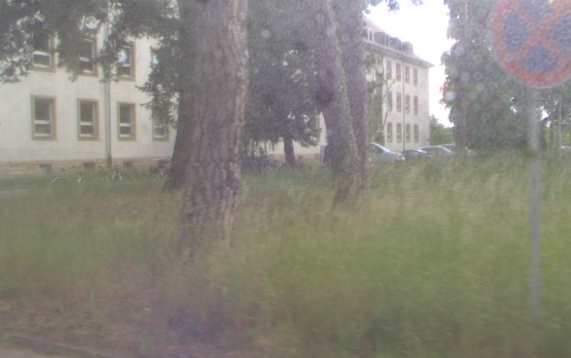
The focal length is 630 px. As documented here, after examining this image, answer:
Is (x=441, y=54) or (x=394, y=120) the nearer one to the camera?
(x=441, y=54)

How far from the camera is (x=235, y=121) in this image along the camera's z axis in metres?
6.11

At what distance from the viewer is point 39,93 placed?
106 feet

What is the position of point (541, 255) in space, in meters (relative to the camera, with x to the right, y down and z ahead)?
(1.87, 0.53, 4.68)

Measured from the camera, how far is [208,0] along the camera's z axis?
6.02 metres

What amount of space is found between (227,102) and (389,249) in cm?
239

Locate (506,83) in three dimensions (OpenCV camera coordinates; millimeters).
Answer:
(15327, -6358, 43977)

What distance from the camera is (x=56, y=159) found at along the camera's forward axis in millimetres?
33346

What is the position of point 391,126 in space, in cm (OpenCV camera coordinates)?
(1225, -582, 7350)

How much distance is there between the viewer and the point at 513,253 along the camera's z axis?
4.16 m

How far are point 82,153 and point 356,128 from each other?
2634 cm

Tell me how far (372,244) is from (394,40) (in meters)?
75.5

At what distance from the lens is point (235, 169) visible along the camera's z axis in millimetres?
6129

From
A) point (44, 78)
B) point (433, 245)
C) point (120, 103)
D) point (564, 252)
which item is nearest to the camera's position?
point (564, 252)

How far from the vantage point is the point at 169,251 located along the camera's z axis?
551cm

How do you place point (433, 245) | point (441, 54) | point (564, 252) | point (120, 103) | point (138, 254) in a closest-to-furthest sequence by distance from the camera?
point (564, 252) < point (433, 245) < point (138, 254) < point (120, 103) < point (441, 54)

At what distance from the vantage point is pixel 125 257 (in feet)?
19.9

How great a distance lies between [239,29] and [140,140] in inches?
1323

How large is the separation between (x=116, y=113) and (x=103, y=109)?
983mm

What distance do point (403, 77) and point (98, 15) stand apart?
70.7 metres

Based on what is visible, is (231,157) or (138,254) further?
(231,157)

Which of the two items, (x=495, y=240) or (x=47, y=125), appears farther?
(x=47, y=125)

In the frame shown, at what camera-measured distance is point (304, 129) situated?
97.1ft
